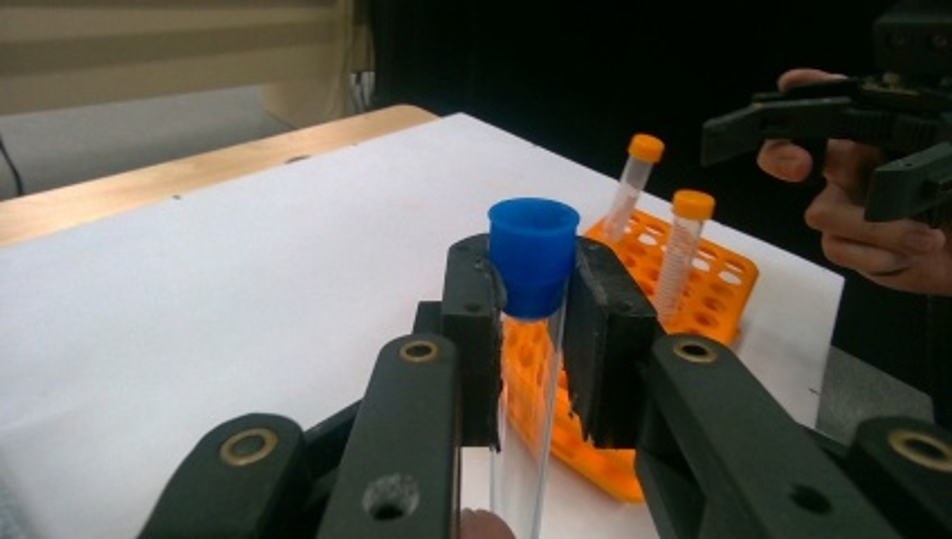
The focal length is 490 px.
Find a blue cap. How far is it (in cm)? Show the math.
Location: (533, 270)
Endpoints: (533, 198), (533, 317)
Span in pixels = 317 − 198 = 119 px
Actual span ≈ 2.5 cm
Depth = focal length × actual span / span in pixels = 490 × 2.5 / 119 = 10.3 cm
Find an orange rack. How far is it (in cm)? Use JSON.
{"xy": [721, 279], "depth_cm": 36.0}
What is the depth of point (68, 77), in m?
1.24
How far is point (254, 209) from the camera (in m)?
0.42
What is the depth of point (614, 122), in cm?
116.4
